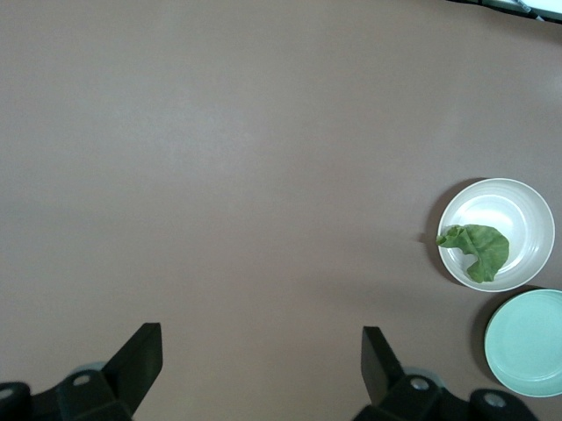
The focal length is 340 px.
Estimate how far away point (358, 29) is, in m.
0.577
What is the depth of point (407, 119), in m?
0.589
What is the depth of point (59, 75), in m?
0.594
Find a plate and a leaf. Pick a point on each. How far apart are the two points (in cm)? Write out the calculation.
Plate: pixel (523, 332), depth: about 60.7 cm
Leaf: pixel (483, 241), depth: about 58.7 cm
Difference in the image plane: about 18.7 cm
Depth difference = 60.7 - 58.7 = 2.0 cm
Straight-line distance = sqrt(difference in the image plane^2 + depth difference^2) = sqrt(18.7^2 + 2.0^2) = 18.8 cm
